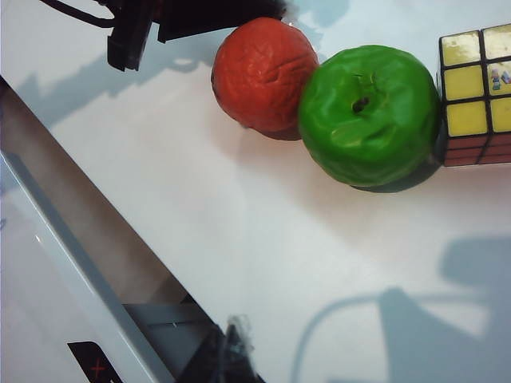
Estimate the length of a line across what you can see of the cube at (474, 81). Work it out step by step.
Physical span ≈ 7.4 cm
Endpoints: (474, 31), (474, 163)
Span in pixels = 163 - 31 = 132 px
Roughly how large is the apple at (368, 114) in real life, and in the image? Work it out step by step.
Physical span ≈ 7.7 cm
Endpoints: (368, 45), (368, 186)
Span in pixels = 186 - 45 = 141 px
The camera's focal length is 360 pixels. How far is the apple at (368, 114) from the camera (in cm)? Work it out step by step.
Depth = focal length × physical span / span in pixels = 360 × 7.7 / 141 = 19.7 cm
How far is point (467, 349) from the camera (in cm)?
20.9
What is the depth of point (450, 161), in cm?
21.8
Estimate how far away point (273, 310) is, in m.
0.26
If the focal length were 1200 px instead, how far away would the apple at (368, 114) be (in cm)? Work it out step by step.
Depth = focal length × physical span / span in pixels = 1200 × 7.7 / 141 = 65.5 cm
